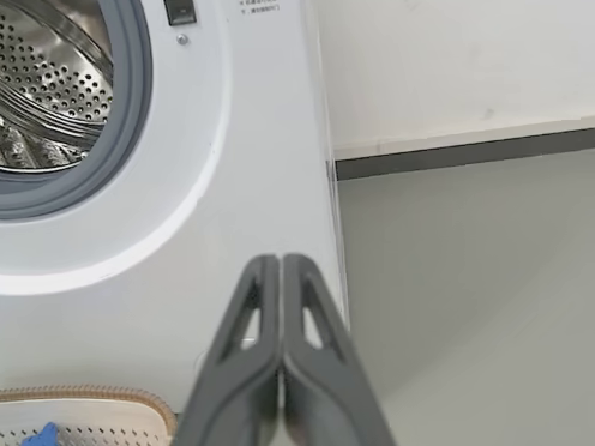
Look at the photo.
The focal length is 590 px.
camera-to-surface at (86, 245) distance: 58.8 cm
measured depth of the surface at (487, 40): 104.5 cm
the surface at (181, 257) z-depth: 57.4 cm
